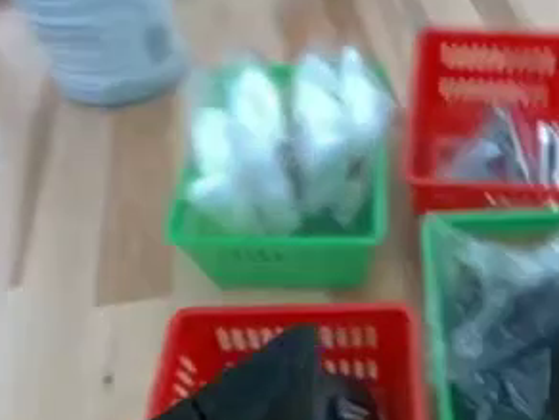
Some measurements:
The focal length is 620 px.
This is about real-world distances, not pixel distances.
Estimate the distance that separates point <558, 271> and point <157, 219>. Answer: 10.1 inches
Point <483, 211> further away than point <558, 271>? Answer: yes
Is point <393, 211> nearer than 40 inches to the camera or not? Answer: yes
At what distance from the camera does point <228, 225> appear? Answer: 13.5 inches
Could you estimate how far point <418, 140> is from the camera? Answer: 14.9 inches
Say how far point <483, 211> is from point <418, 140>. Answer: 3.3 inches
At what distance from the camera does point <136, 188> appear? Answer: 17.4 inches
